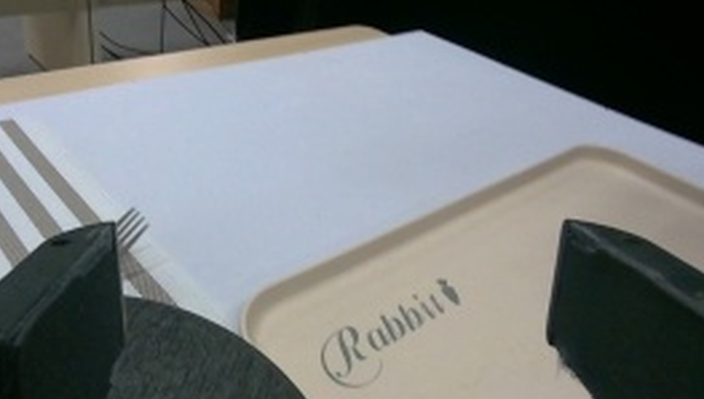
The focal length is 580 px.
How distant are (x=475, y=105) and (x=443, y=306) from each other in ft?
1.023

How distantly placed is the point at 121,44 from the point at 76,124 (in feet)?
4.916

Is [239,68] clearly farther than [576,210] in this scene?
Yes

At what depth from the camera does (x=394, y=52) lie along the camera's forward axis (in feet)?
2.245

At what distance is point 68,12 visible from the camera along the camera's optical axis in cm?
155.3

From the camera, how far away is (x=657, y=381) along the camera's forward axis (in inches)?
3.15

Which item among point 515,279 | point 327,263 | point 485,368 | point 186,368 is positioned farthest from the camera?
point 515,279

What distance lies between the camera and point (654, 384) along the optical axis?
8.0 centimetres

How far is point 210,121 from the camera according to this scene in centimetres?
46.2

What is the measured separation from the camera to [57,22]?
1.545m

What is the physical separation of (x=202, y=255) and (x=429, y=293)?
0.425ft

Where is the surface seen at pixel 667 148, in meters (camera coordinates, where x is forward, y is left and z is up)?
(0.569, -0.290, 0.047)

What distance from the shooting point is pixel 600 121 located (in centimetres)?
60.2

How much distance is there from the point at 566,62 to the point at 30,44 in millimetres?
1354

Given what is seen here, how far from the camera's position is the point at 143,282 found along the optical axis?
29.7 cm

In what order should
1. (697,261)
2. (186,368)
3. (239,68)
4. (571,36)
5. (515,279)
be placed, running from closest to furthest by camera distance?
(186,368) < (515,279) < (697,261) < (239,68) < (571,36)

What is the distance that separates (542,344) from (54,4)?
162.5 cm

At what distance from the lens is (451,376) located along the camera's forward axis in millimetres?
281

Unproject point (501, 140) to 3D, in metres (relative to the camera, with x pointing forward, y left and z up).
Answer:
(0.527, -0.130, 0.051)

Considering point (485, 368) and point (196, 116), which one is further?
point (196, 116)

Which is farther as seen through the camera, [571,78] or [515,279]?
[571,78]

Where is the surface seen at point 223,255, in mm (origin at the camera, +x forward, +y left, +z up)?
(327, 74, -32)

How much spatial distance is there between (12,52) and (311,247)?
4.904 ft
